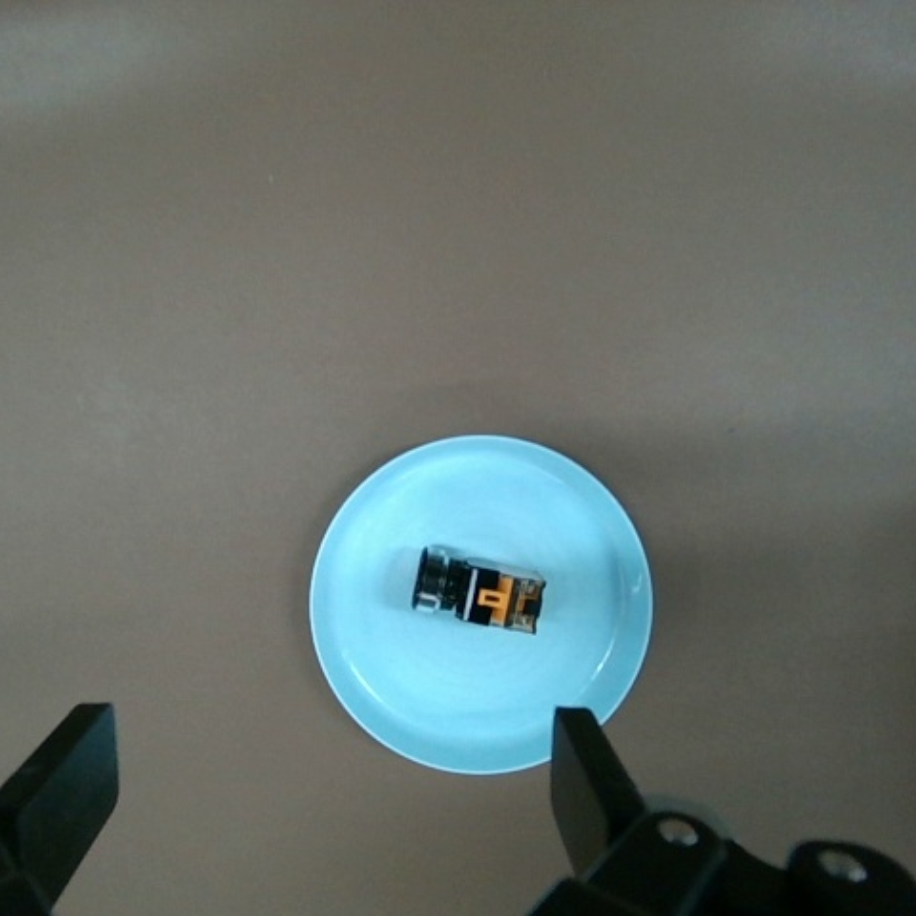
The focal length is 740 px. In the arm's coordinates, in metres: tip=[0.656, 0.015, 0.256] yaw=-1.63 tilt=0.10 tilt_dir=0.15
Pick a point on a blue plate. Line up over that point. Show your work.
Blue plate: pixel (457, 695)
Going straight down, the gripper lands at: (372, 582)
Gap right in the picture ≈ 0.046 m
Gap up in the picture ≈ -0.065 m
Picture right, in the arm's axes = (cos(yaw), sin(yaw)) = (cos(-1.63), sin(-1.63)) = (-0.059, -0.998)
Picture up, in the arm's axes = (-sin(yaw), cos(yaw)) = (0.998, -0.059)
Move = gap right · picture right + gap up · picture up = 0.046 · (-0.059, -0.998) + (-0.065) · (0.998, -0.059) = (-0.068, -0.042) m
New position = tip + move = (0.656, 0.015) + (-0.068, -0.042) = (0.588, -0.027) m
Distance to move = √((-0.068)² + (-0.042)²) = 0.080 m
Lined up before moving (within 0.02 m)? 0.080 ≥ 0.02, so no
